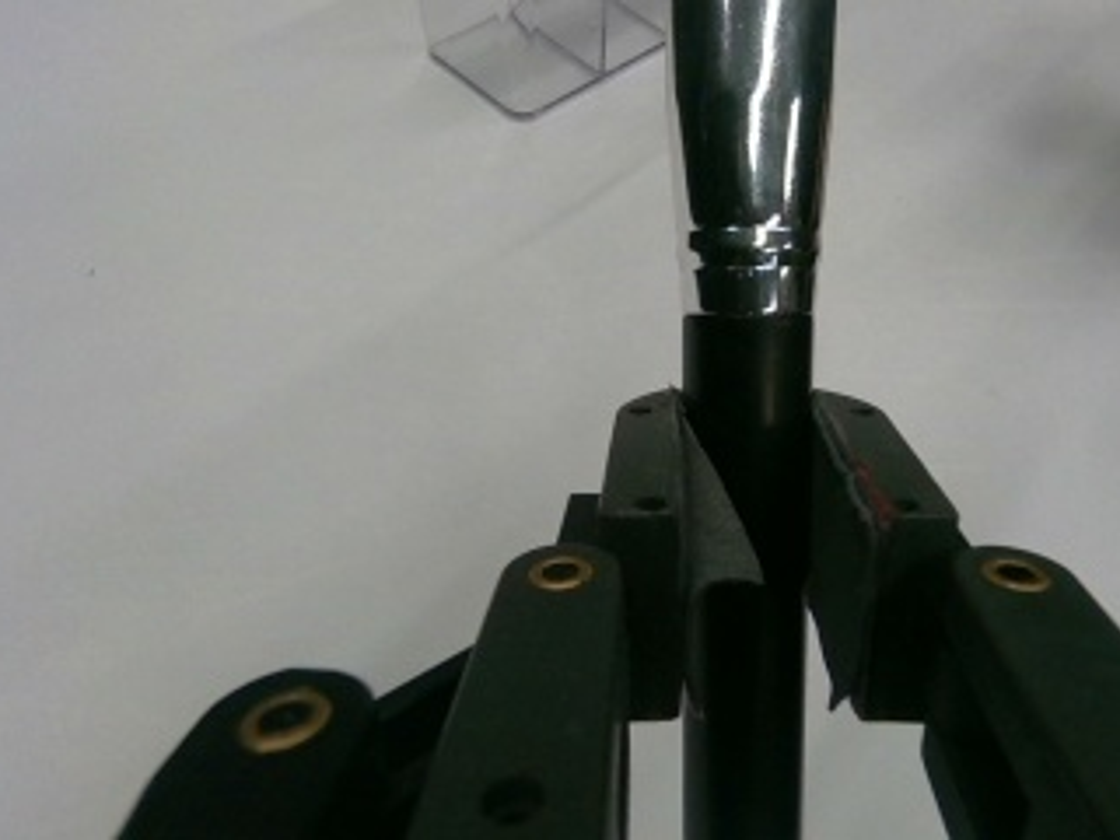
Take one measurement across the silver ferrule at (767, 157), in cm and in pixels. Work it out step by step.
Actual size ≈ 1.6 cm
Edge pixels: (677, 157), (824, 157)
Size in pixels = 824 - 677 = 147 px
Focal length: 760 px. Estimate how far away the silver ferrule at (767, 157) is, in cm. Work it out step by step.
Distance = focal length × actual size / size in pixels = 760 × 1.6 / 147 = 8.3 cm
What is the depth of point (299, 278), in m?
0.238
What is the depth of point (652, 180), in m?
0.279
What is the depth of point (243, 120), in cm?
27.1
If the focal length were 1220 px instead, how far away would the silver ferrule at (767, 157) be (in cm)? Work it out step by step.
Distance = focal length × actual size / size in pixels = 1220 × 1.6 / 147 = 13.3 cm
